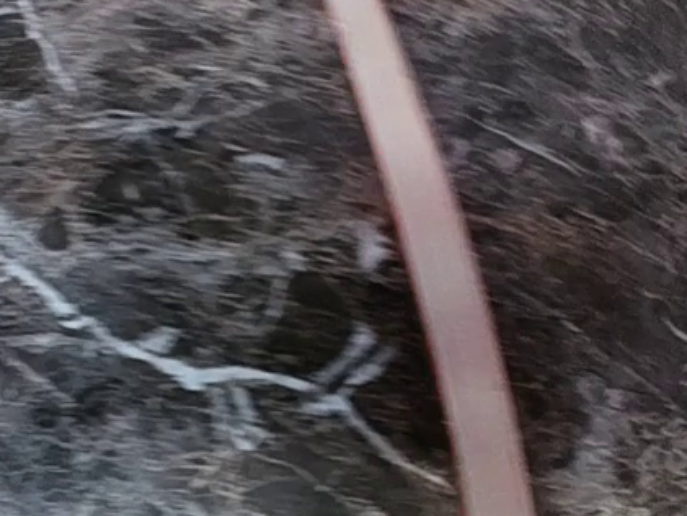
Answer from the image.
<question>Depth reading at pixel (650, 198)? No need to be exact.</question>
<answer>171 mm</answer>
<question>Could you estimate how far pixel (521, 409) is from the camera? No need to be exact.</question>
<answer>162 mm</answer>
<question>How far apart, point to point, are pixel (350, 247) and pixel (330, 20)? No need to be exact.</question>
<answer>85 mm</answer>
<question>Tell me the distance from the viewpoint to pixel (350, 247). No need to be exact.</question>
<answer>175 mm</answer>
<question>What depth would a depth sensor at the camera report for pixel (84, 195)? No need to be exact.</question>
<answer>186 mm</answer>
<question>Please tell me the depth of pixel (22, 404) as seen from the camera. No need to be exact.</question>
<answer>173 mm</answer>
<question>What's the 3D distance pixel (84, 195) to pixel (650, 198)? No need to be exact.</question>
<answer>198 mm</answer>
